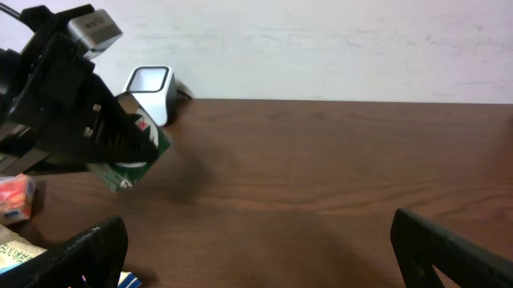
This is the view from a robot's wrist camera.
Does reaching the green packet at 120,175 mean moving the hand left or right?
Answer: Left.
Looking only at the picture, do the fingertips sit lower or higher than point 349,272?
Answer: Higher.
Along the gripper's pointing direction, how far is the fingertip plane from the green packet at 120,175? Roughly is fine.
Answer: Around 4in.
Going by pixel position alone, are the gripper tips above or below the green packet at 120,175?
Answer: Below.
